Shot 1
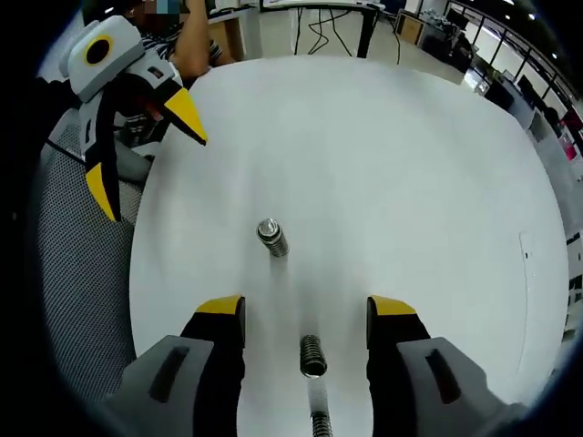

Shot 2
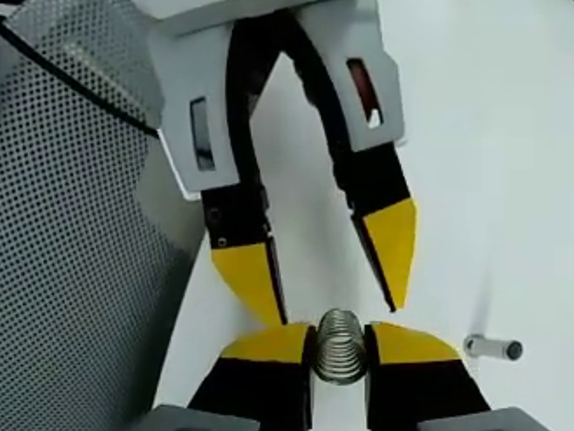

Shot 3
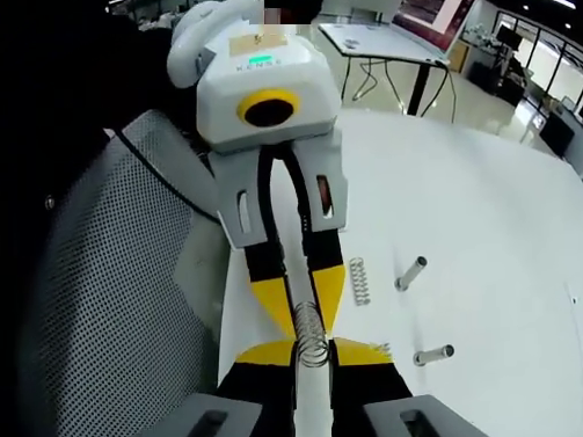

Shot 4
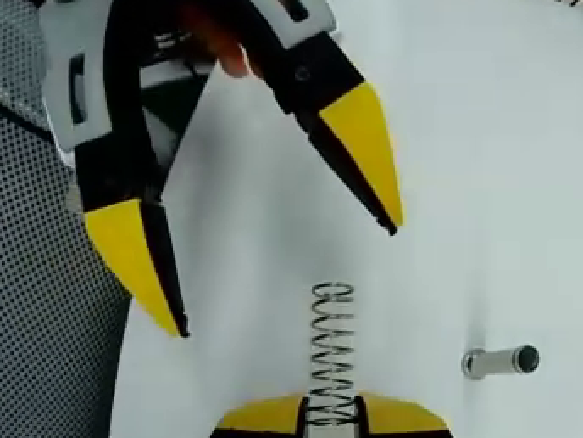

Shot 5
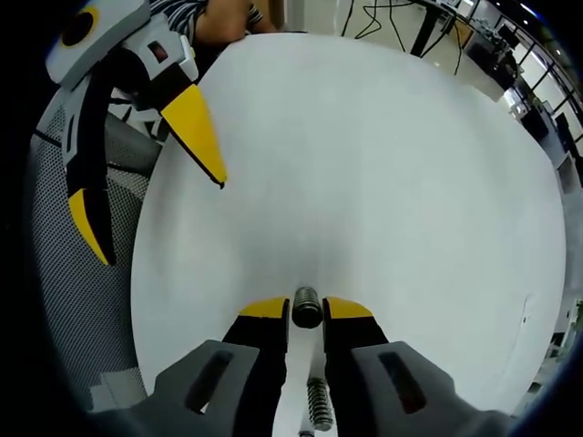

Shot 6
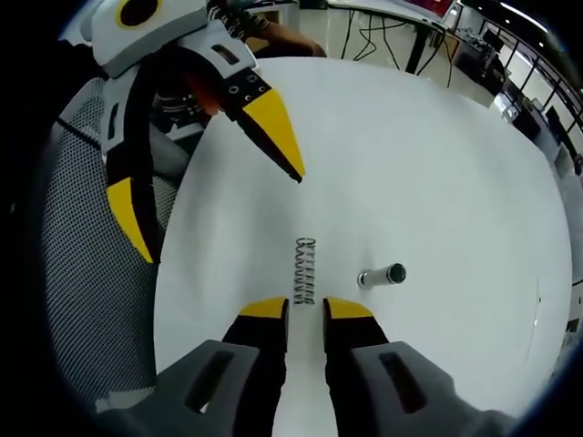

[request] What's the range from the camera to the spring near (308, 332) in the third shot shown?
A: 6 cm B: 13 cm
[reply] B: 13 cm
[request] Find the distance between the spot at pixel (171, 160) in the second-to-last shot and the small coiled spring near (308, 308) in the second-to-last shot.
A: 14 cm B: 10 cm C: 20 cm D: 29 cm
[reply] C: 20 cm
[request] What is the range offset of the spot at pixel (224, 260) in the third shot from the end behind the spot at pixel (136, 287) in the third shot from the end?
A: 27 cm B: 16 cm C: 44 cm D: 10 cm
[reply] D: 10 cm
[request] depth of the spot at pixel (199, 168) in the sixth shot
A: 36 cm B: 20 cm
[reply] B: 20 cm
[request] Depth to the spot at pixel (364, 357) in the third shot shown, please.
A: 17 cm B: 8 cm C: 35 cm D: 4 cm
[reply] B: 8 cm
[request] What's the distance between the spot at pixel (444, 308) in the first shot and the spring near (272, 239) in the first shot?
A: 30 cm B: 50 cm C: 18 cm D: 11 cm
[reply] C: 18 cm
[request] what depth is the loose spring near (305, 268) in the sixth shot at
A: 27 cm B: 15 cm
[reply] B: 15 cm
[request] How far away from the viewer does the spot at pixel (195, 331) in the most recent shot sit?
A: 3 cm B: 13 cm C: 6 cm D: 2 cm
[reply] B: 13 cm
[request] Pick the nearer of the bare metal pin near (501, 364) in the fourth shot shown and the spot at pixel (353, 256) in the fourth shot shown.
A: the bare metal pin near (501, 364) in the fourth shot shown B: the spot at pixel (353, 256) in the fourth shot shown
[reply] A: the bare metal pin near (501, 364) in the fourth shot shown
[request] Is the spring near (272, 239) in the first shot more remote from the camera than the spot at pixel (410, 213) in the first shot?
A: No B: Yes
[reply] A: No
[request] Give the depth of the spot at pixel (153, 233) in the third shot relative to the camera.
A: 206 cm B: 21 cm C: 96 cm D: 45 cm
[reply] B: 21 cm
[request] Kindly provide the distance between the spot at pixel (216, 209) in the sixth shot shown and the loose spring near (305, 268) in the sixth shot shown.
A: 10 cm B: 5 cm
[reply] A: 10 cm
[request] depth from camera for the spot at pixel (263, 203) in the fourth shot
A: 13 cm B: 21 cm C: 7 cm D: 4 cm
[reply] B: 21 cm
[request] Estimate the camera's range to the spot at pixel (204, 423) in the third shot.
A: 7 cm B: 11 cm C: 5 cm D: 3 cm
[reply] C: 5 cm
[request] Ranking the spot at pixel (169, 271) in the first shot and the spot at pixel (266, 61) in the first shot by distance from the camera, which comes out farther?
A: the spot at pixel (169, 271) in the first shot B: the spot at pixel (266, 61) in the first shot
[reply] B: the spot at pixel (266, 61) in the first shot
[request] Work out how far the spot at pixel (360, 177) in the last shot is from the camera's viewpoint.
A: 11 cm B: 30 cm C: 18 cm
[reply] C: 18 cm
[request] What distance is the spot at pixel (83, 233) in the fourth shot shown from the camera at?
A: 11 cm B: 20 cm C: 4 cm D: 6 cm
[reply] B: 20 cm
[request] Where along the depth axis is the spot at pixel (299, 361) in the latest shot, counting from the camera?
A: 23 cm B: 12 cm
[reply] B: 12 cm
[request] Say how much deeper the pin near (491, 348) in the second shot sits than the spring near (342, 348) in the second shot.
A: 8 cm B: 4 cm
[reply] A: 8 cm
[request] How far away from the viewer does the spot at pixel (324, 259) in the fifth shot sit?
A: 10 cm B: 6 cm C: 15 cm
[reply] C: 15 cm
